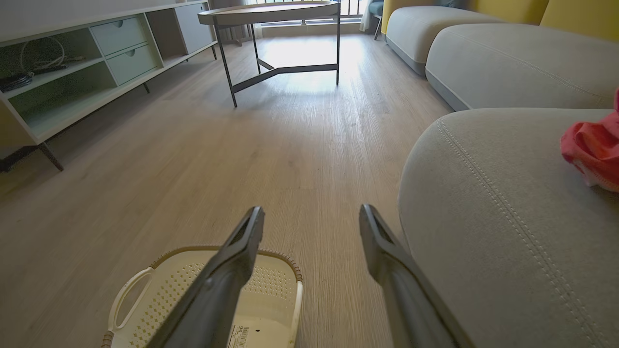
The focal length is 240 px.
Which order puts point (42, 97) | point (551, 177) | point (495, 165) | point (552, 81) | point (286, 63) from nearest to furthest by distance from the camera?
point (551, 177) → point (495, 165) → point (552, 81) → point (42, 97) → point (286, 63)

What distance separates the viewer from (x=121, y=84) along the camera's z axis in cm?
133.3

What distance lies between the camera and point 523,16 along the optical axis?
1.311 meters

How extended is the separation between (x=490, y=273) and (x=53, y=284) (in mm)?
957

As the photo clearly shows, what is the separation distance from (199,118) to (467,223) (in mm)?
1380

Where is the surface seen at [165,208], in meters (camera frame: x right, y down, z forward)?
(-0.483, 0.118, 0.798)

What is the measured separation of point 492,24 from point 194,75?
2.091m

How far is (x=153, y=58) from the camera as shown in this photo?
156.0 cm

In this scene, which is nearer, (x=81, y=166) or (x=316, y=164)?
(x=316, y=164)

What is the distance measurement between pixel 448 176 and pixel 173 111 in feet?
5.136

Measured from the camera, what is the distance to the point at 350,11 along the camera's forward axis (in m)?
3.176

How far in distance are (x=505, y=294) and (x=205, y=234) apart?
68.1 centimetres

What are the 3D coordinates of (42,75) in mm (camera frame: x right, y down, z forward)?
(-1197, -444, 1011)

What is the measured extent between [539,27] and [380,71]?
0.916 meters

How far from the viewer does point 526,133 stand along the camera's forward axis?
1.068ft

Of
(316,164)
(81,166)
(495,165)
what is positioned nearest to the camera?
(495,165)

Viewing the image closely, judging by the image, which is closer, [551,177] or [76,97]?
[551,177]

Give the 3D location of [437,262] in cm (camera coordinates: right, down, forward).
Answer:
(19.2, 13.3, 35.5)

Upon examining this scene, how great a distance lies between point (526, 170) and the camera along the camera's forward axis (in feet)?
0.897

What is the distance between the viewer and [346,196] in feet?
2.524

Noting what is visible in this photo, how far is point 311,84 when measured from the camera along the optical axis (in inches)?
64.46

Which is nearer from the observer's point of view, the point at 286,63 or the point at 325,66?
the point at 325,66

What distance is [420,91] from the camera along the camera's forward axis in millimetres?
1397
